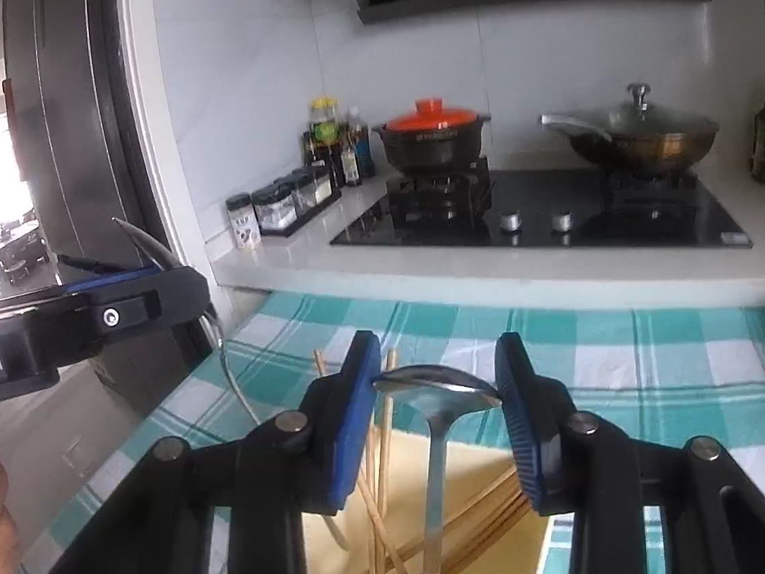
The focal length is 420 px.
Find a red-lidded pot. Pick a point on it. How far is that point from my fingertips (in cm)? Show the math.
Where the fingertips would meet: pixel (439, 346), depth ≈ 12.9 cm
Red-lidded pot: pixel (436, 139), depth ≈ 79.5 cm
Forward = object depth - fingertip depth = 79.5 - 12.9 = 66.6 cm
Right of the fingertips ≈ 0.1 cm
Down from the fingertips ≈ -21.2 cm
Total distance = √(forward² + right² + down²) = √(66.6² + 0.1² + (-21.2)²) = 69.9 cm
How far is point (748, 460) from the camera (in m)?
0.283
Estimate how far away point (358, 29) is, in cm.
107.6
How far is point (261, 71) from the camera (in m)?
0.905
